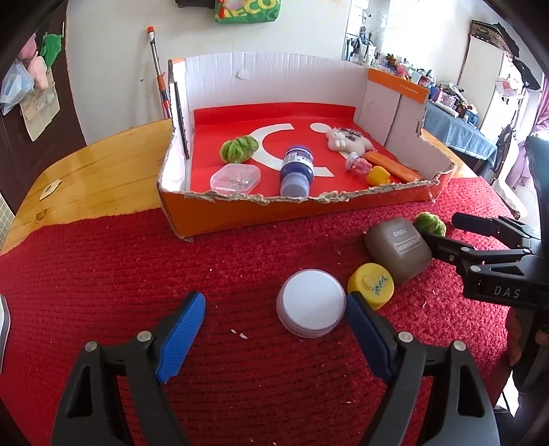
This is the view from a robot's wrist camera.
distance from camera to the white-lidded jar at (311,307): 107 mm
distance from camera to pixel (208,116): 243 mm
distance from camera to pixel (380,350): 66 mm
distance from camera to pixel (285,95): 253 mm
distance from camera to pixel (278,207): 126 mm
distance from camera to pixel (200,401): 80 mm
